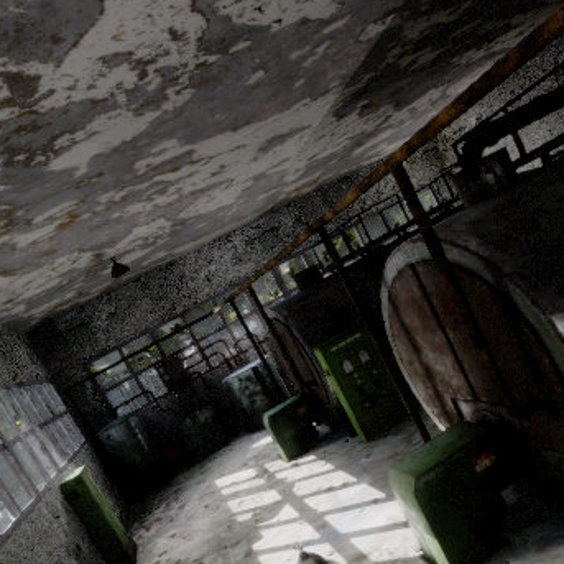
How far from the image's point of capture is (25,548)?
7.69m

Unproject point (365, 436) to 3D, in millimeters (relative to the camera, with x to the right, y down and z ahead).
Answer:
(1922, 3569, 11542)

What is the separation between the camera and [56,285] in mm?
14314

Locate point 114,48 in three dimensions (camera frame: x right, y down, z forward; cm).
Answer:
(-172, -232, 598)

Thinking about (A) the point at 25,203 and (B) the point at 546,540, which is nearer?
(B) the point at 546,540

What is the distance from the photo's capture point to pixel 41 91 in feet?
19.6

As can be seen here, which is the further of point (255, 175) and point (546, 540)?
point (255, 175)

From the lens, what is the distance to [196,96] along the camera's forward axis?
8078 mm

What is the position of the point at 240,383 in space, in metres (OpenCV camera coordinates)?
(-1.44, 3.70, 18.28)

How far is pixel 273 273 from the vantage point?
832 inches

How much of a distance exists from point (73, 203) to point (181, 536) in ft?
25.2

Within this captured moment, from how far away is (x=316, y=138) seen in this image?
14.1 meters

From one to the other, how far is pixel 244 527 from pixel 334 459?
8.46 ft

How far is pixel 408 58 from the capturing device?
1176 centimetres

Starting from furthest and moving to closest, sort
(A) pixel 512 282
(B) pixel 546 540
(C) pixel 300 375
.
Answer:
(C) pixel 300 375
(B) pixel 546 540
(A) pixel 512 282

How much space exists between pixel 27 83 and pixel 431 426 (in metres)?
8.98

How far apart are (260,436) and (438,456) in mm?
12080

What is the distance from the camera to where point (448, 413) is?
733 centimetres

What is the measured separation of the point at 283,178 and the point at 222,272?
17.7 feet

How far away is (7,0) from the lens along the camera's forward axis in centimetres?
464

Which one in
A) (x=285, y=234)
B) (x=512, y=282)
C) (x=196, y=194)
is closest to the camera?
(x=512, y=282)

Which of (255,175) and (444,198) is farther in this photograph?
(444,198)

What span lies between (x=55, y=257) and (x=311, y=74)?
21.5ft
